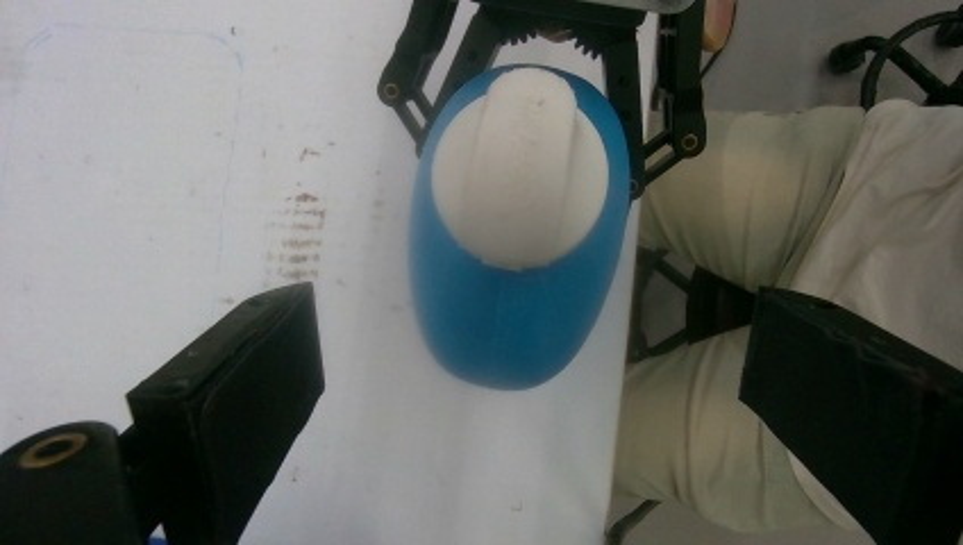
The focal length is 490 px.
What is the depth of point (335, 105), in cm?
36.3
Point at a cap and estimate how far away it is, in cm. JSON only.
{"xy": [518, 171], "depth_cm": 8.9}
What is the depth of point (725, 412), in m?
0.449
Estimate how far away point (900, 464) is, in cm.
6.3
